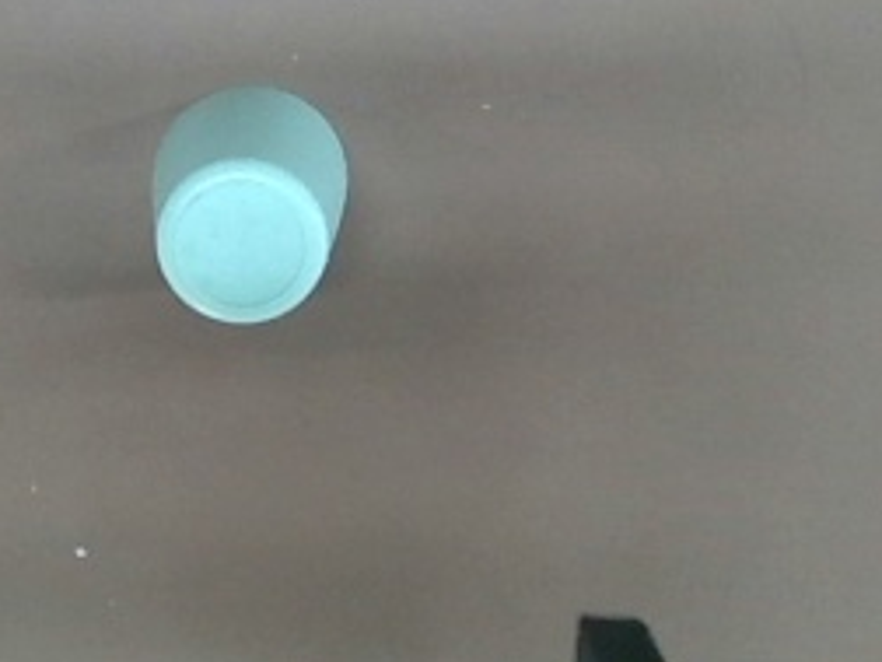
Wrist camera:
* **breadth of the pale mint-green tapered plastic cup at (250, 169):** 6.3 centimetres.
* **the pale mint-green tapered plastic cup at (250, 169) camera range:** 43.6 centimetres.
